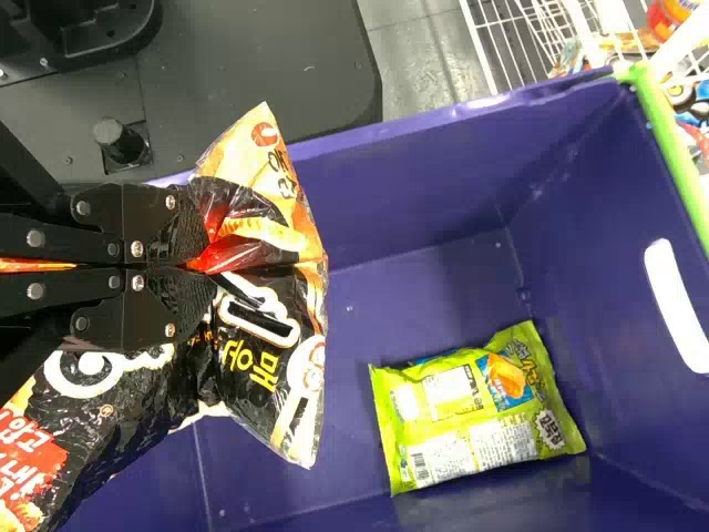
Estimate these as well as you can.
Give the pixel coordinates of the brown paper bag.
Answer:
I can't see the brown paper bag here.
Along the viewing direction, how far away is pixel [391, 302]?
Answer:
39.1cm
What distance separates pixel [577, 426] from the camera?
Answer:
34.2cm
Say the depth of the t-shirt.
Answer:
The camera can't see the t-shirt from here.
